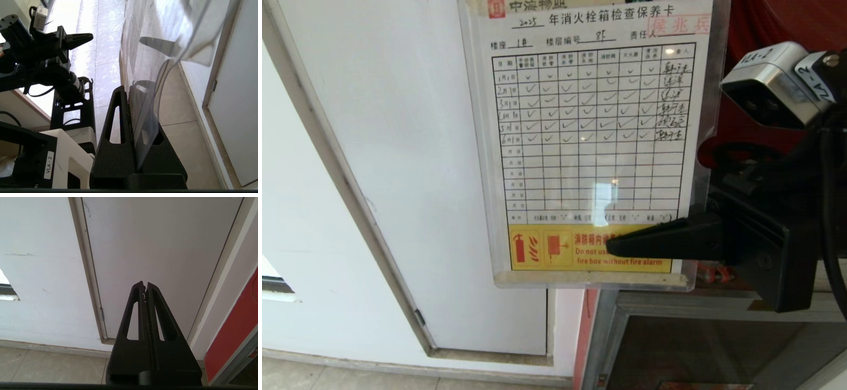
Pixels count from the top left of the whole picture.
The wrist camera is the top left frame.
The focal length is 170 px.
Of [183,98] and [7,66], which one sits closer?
[7,66]

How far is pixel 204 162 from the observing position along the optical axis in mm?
1255

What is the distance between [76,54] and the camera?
2.195 metres

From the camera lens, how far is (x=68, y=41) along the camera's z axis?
0.453 m

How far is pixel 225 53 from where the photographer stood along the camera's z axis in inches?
34.40

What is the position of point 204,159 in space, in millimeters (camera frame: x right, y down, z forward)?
(519, 440, 1266)

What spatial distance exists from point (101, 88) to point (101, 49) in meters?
0.616

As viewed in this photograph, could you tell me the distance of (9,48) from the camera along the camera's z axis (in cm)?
43.1

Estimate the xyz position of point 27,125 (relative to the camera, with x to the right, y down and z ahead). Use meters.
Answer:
(-0.883, 0.257, 1.457)

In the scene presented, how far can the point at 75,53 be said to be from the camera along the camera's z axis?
7.219 ft

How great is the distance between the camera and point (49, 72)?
49.1 centimetres

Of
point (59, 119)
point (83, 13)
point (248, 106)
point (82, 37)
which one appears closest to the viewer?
point (82, 37)

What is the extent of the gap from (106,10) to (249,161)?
8.289 ft

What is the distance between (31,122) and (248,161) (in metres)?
1.497

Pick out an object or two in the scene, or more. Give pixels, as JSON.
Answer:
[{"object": "sleeve", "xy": [149, 53]}]

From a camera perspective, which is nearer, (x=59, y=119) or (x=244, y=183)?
(x=59, y=119)

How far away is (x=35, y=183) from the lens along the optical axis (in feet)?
0.781

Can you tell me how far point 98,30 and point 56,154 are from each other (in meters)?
2.332
